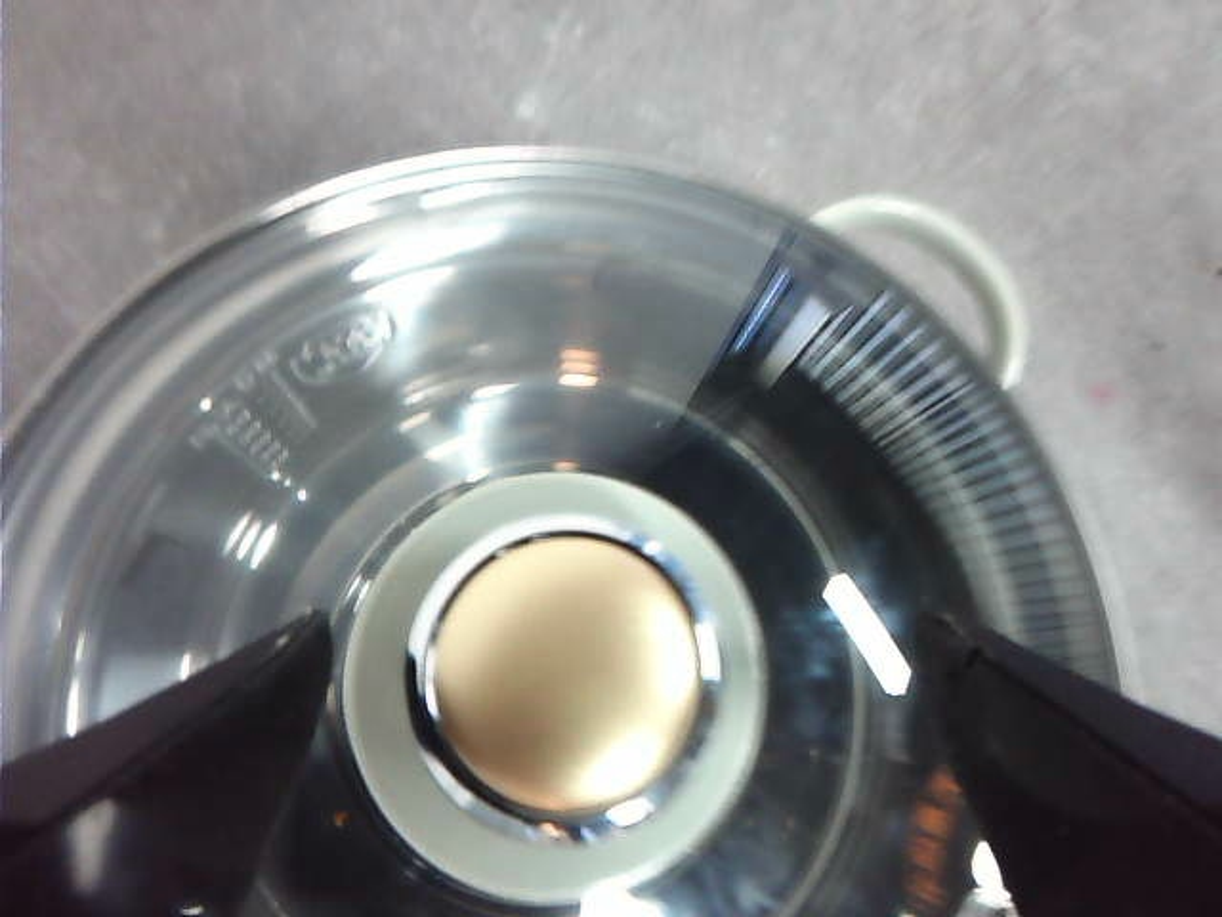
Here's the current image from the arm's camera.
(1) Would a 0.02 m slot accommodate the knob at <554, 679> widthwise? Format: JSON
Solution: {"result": false}
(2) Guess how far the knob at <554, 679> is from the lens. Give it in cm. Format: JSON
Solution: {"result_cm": 12.9}
